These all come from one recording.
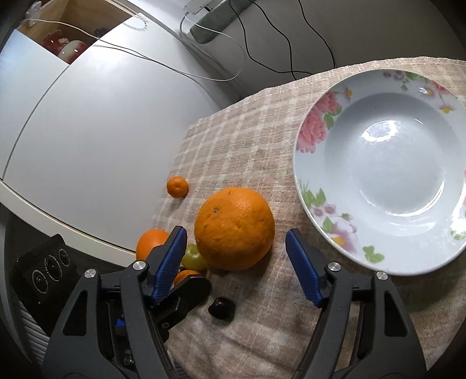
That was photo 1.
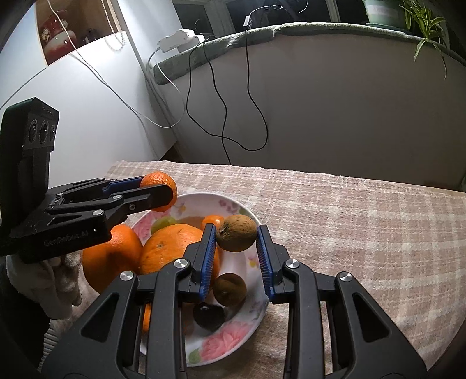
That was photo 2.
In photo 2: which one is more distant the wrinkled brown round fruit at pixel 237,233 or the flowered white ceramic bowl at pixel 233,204 The flowered white ceramic bowl.
